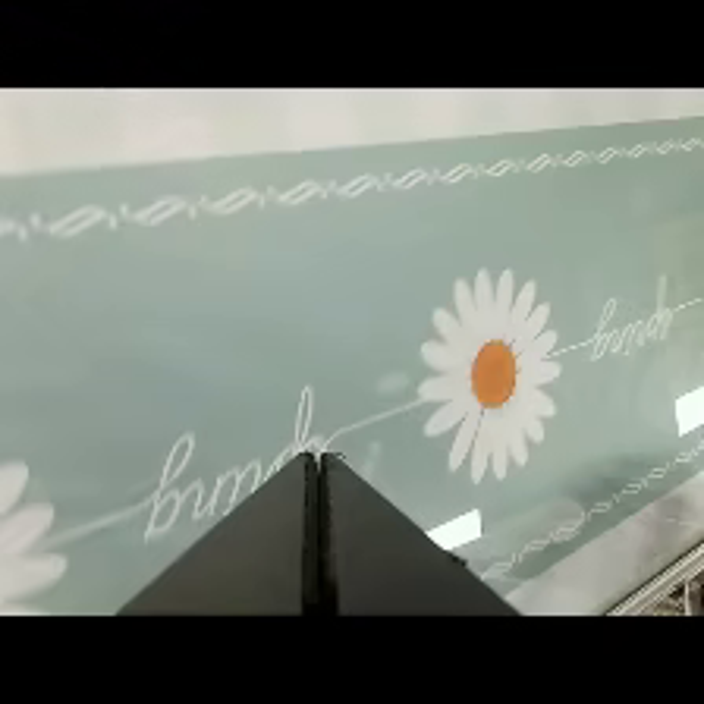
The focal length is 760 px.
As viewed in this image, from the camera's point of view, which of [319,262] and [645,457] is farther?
[645,457]

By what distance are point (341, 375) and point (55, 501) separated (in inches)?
5.87

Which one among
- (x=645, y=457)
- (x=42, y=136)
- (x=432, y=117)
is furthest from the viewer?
(x=645, y=457)

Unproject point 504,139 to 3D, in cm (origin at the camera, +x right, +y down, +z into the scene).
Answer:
(10.4, -13.2, 44.3)

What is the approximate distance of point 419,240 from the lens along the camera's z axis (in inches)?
16.02

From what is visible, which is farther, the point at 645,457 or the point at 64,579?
the point at 645,457

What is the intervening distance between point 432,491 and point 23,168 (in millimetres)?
269

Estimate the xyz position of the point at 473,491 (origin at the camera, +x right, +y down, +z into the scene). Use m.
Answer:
(0.086, 0.076, 0.448)

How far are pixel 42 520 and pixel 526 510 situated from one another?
0.303 meters

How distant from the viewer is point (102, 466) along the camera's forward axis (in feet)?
1.013

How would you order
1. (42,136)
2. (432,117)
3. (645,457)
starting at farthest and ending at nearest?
(645,457), (432,117), (42,136)

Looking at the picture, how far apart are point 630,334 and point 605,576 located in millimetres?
173

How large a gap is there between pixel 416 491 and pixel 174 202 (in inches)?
8.12

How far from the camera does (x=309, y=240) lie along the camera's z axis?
363 millimetres

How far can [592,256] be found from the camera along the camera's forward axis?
0.505m

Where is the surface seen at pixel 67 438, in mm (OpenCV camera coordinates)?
(-103, 29, 299)

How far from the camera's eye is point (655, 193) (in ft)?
1.795

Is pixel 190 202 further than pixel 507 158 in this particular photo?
No

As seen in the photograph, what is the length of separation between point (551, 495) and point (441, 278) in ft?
0.572

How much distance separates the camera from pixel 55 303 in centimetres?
29.2

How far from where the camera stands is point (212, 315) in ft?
1.097

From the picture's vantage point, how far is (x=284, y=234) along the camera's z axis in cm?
35.4

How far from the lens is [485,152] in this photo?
1.423 feet
